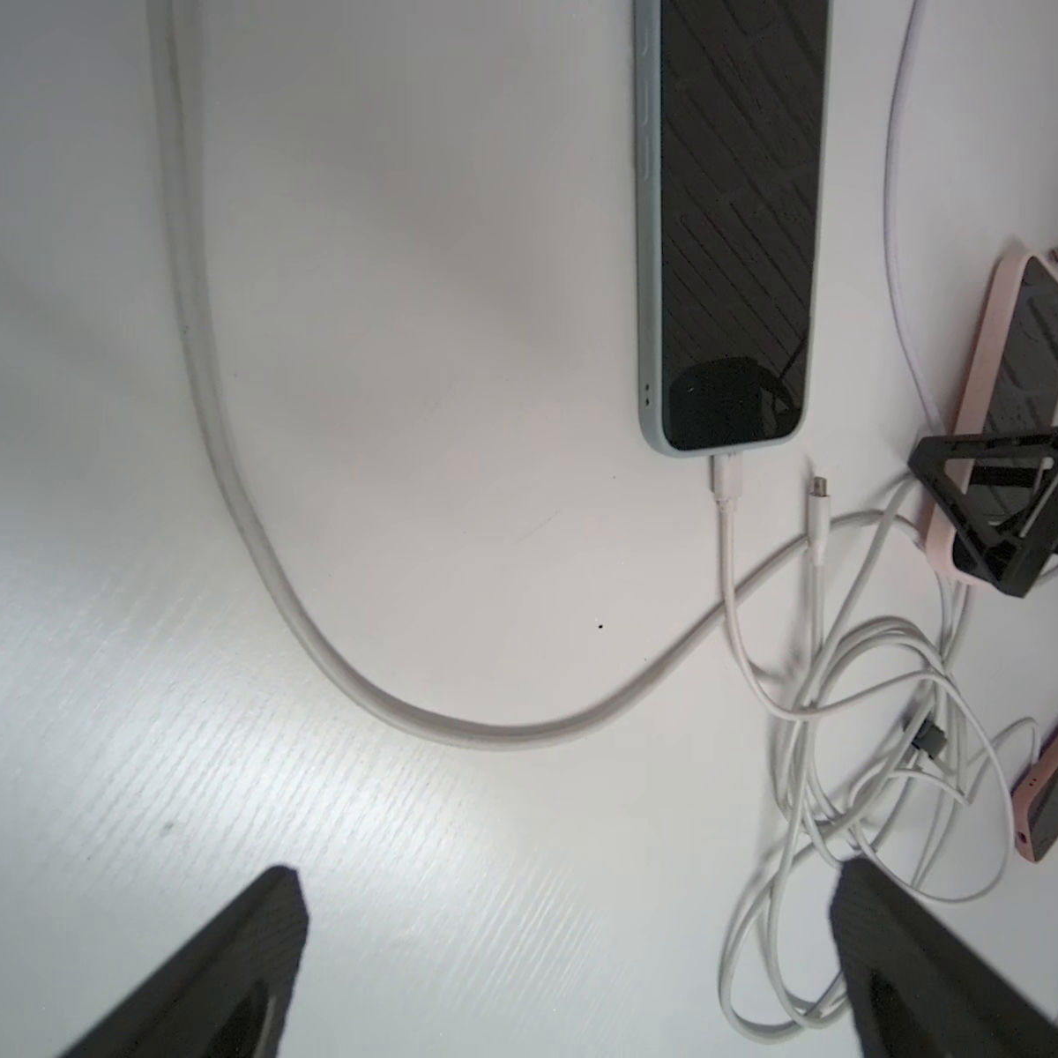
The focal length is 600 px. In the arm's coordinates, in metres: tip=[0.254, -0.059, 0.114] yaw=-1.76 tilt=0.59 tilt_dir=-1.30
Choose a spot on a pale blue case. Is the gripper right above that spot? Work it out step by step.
Pale blue case: pixel (645, 273)
Spot straight below the gripper: (401, 652)
Offset right in the image ≈ 0.084 m
Offset up in the image ≈ 0.109 m
Image right, in the arm's axes = (cos(yaw), sin(yaw)) = (cos(-1.76), sin(-1.76)) = (-0.188, -0.982)
Image up, in the arm's axes = (-sin(yaw), cos(yaw)) = (0.982, -0.188)
Move = offset right · image right + offset up · image up = 0.084 · (-0.188, -0.982) + 0.109 · (0.982, -0.188) = (0.091, -0.103) m
Target = tip + move = (0.254, -0.059) + (0.091, -0.103) = (0.345, -0.162) m
Length of the move = √(0.091² + (-0.103)²) = 0.137 m
Lined up (within 0.02 m)? 0.137 ≥ 0.02, so no
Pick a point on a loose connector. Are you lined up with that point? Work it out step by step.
Loose connector: pixel (817, 484)
Spot straight below the gripper: (401, 652)
Offset right in the image ≈ 0.178 m
Offset up in the image ≈ 0.038 m
Image right, in the arm's axes = (cos(yaw), sin(yaw)) = (cos(-1.76), sin(-1.76)) = (-0.188, -0.982)
Image up, in the arm's axes = (-sin(yaw), cos(yaw)) = (0.982, -0.188)
Move = offset right · image right + offset up · image up = 0.178 · (-0.188, -0.982) + 0.038 · (0.982, -0.188) = (0.004, -0.182) m
Target = tip + move = (0.254, -0.059) + (0.004, -0.182) = (0.258, -0.241) m
Length of the move = √(0.004² + (-0.182)²) = 0.182 m
Lined up (within 0.02 m)? 0.182 ≥ 0.02, so no
